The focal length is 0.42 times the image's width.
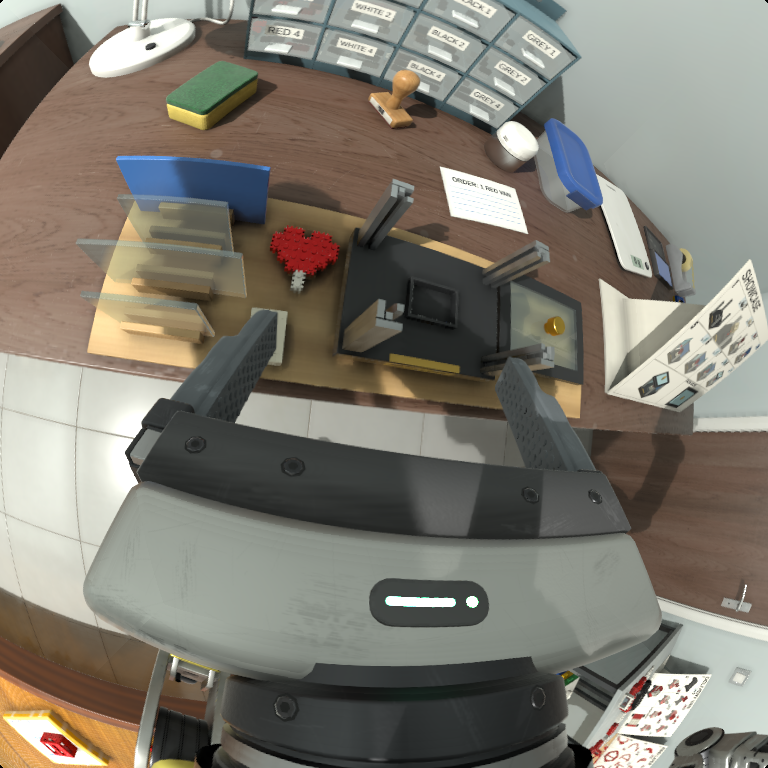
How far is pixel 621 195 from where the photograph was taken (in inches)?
20.01

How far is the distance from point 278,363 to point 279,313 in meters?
0.038

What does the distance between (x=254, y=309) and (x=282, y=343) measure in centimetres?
3.4

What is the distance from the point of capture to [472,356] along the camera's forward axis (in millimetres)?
296

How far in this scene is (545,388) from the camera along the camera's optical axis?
1.173ft

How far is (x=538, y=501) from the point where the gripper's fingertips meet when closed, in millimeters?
103

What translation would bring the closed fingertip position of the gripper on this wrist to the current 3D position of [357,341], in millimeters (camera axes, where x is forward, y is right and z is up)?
(70, -23, 14)

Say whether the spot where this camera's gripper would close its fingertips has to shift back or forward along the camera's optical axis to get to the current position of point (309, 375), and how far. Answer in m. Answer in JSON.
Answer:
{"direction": "forward", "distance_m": 0.109}

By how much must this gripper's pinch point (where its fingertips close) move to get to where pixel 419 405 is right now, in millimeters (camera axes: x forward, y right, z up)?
(152, 29, -36)

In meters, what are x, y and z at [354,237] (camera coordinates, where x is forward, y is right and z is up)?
(0.262, -0.026, 0.127)

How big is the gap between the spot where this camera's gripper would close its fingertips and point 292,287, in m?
0.134

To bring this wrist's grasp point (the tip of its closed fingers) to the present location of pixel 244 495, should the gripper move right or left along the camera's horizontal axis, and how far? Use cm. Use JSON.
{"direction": "left", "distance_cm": 2.9}

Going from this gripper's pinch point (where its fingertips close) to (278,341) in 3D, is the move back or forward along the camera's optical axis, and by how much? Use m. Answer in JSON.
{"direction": "forward", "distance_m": 0.083}

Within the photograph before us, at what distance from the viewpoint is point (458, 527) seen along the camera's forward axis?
0.055 meters

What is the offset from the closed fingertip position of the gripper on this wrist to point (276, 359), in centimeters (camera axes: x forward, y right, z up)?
(8.1, -8.4, 0.3)

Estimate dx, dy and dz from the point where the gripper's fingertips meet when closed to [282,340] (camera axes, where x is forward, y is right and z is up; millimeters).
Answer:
(84, -81, 17)

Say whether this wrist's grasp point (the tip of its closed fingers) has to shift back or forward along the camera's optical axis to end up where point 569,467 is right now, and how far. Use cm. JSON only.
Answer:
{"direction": "back", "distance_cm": 5.9}

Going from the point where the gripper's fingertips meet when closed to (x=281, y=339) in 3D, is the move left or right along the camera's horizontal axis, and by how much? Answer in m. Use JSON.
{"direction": "left", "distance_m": 0.082}

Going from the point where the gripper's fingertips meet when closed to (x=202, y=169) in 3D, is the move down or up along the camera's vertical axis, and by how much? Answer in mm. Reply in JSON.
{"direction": "up", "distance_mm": 138}
